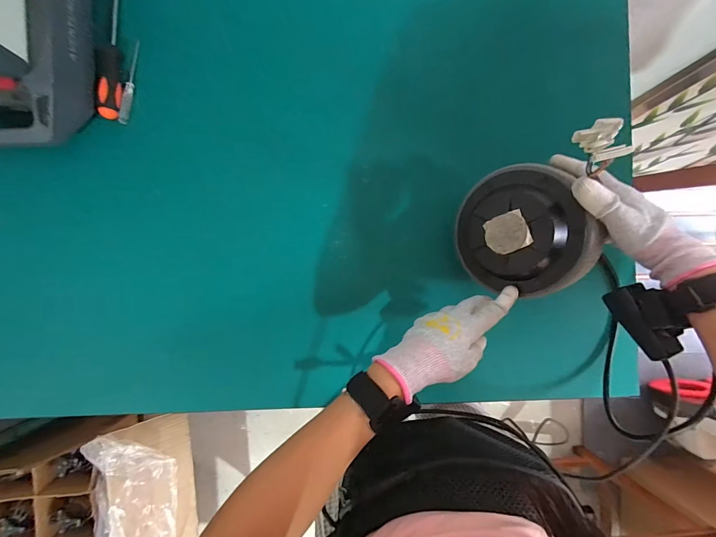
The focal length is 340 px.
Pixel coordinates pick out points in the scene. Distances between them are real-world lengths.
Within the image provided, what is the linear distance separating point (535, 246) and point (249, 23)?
0.466m

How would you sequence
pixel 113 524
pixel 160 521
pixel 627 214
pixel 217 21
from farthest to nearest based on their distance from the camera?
pixel 160 521, pixel 113 524, pixel 217 21, pixel 627 214

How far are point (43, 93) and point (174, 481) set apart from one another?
0.884 m

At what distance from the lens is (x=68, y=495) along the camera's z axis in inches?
31.77

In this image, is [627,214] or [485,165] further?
[485,165]

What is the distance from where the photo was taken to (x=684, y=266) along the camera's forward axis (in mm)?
288

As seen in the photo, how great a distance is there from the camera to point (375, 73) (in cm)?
48.6

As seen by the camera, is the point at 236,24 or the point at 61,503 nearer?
the point at 236,24

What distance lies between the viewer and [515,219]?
13.67 inches

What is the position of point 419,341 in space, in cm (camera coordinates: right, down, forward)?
(5.9, 7.1, 32.8)

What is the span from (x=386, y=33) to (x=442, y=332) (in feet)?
1.402

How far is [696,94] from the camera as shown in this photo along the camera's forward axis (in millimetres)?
705

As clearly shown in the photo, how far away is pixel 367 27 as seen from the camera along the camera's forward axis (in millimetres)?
478

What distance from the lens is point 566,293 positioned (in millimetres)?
502

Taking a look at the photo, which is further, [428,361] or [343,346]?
[343,346]

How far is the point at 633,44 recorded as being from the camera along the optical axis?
63.2 centimetres

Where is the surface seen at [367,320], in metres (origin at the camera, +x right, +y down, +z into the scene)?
(0.013, 0.071, 0.466)

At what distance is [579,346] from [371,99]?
0.464 m

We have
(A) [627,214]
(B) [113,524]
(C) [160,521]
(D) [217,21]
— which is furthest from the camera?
(C) [160,521]

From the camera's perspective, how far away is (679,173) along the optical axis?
3.292 ft

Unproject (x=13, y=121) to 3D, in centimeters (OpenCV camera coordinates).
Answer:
(-43.1, -18.4, 42.4)

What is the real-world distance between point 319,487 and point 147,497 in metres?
0.829

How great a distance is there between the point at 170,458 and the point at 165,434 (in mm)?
59
